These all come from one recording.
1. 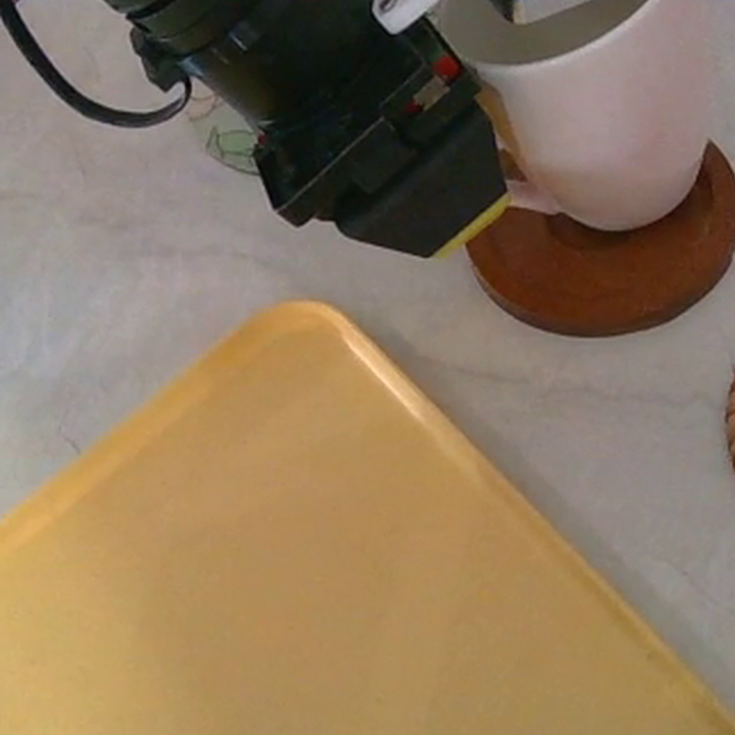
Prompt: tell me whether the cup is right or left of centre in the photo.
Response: right

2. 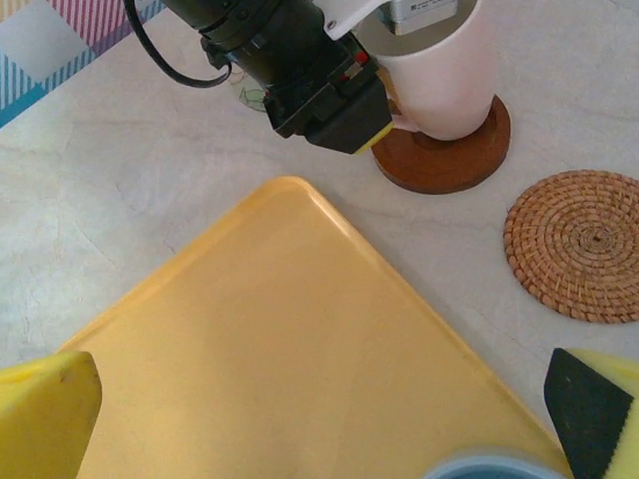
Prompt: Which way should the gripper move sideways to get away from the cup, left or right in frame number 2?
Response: left

